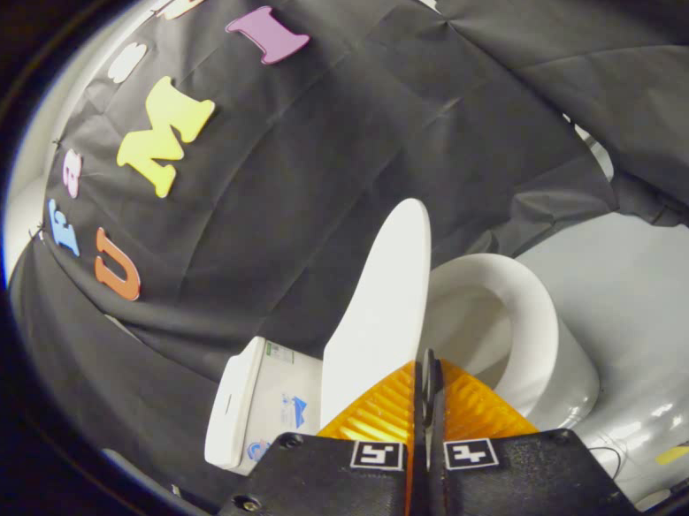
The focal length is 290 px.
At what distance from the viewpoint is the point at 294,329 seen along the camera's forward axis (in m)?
1.202

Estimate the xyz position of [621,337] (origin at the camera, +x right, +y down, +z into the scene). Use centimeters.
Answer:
(60.1, 22.6, 38.9)

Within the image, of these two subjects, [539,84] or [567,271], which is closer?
[539,84]

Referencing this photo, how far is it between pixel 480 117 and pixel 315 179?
0.577 meters

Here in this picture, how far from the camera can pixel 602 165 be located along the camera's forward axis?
2.214ft

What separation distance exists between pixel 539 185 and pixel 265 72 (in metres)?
1.051

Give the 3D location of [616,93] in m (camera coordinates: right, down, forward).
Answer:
(0.516, -0.408, 0.272)

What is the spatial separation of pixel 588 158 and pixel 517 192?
12.42 inches

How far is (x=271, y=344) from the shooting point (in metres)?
0.602

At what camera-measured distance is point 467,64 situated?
59.1 centimetres

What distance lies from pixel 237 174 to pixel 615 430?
1298 mm

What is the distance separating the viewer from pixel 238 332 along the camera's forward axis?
118.2 centimetres

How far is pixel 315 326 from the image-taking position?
1.200 metres

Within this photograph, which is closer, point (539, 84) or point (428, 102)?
point (539, 84)

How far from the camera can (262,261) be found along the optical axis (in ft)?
3.381

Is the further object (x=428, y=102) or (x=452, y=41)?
(x=428, y=102)

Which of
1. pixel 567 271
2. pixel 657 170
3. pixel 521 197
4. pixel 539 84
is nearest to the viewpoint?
pixel 657 170

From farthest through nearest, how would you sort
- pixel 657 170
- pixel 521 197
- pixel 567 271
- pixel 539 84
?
pixel 521 197
pixel 567 271
pixel 539 84
pixel 657 170

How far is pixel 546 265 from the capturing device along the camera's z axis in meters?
0.788

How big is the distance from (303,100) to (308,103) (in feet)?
0.071

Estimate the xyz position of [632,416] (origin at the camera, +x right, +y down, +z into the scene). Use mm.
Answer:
(534, 404, 248)

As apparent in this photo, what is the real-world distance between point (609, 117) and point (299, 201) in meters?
0.953

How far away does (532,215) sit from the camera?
33.98 inches
